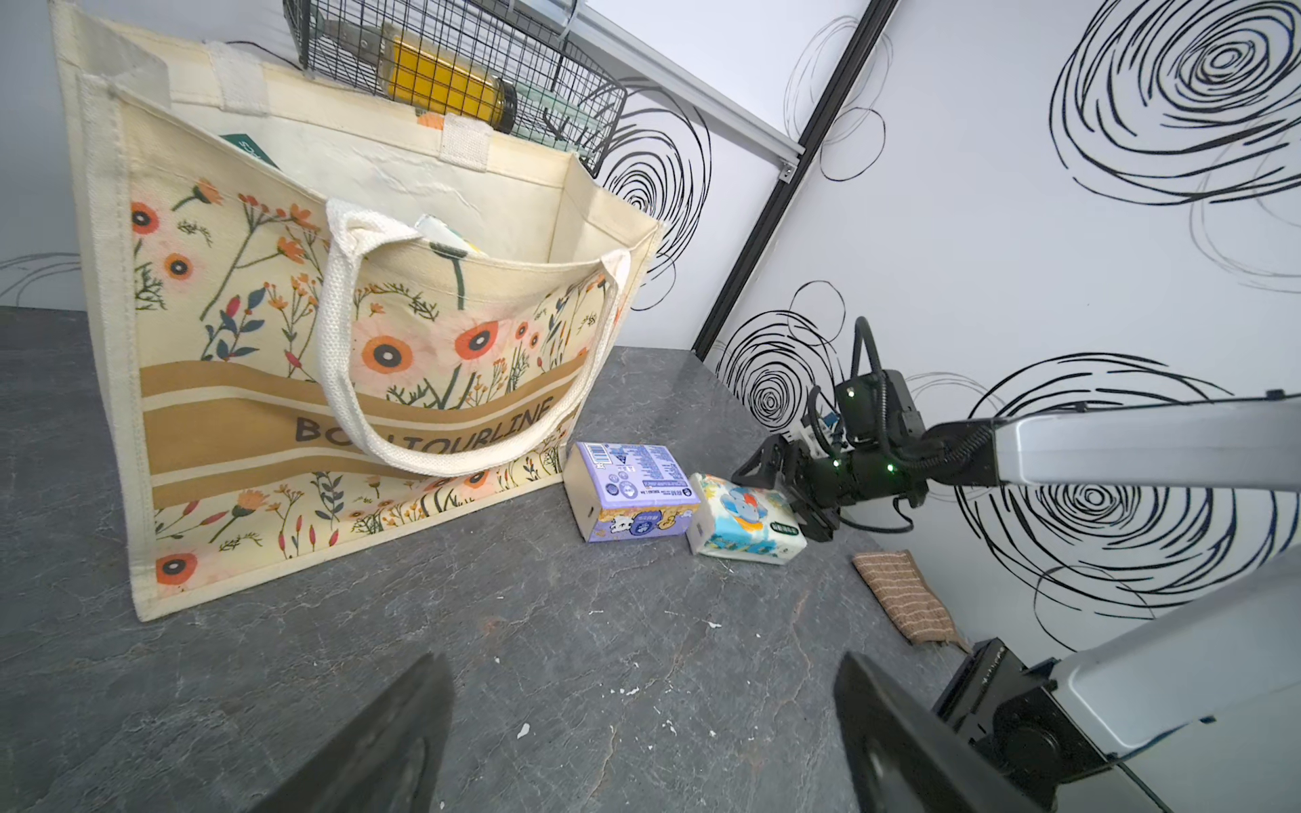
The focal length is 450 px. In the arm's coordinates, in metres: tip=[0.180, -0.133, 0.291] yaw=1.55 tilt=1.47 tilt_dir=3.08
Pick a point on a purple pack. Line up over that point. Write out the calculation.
Purple pack: at (630, 492)
Going straight down, the gripper lands: below the picture
Error right in the picture ≈ 0.085 m
Error up in the picture ≈ 0.320 m
Picture right, in the arm's axes = (cos(yaw), sin(yaw)) = (cos(1.55), sin(1.55)) = (0.021, 1.000)
Picture up, in the arm's axes = (-sin(yaw), cos(yaw)) = (-1.000, 0.021)
Move = error right × picture right + error up × picture up = 0.085 × (0.021, 1.000) + 0.320 × (-1.000, 0.021) = (-0.318, 0.092) m
Target = tip + move = (0.180, -0.133) + (-0.318, 0.092) = (-0.138, -0.041) m
Distance to move = √((-0.318)² + 0.092²) = 0.331 m
Lined up to begin with (within 0.02 m)? 0.331 ≥ 0.02, so no
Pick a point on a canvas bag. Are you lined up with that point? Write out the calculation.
Canvas bag: at (345, 368)
Going straight down, the gripper lands: below the picture
Error right in the picture ≈ -0.131 m
Error up in the picture ≈ 0.147 m
Picture right, in the arm's axes = (cos(yaw), sin(yaw)) = (cos(1.55), sin(1.55)) = (0.021, 1.000)
Picture up, in the arm's axes = (-sin(yaw), cos(yaw)) = (-1.000, 0.021)
Move = error right × picture right + error up × picture up = -0.131 × (0.021, 1.000) + 0.147 × (-1.000, 0.021) = (-0.150, -0.128) m
Target = tip + move = (0.180, -0.133) + (-0.150, -0.128) = (0.030, -0.261) m
Distance to move = √((-0.150)² + (-0.128)²) = 0.197 m
Lined up (within 0.02 m)? 0.197 ≥ 0.02, so no
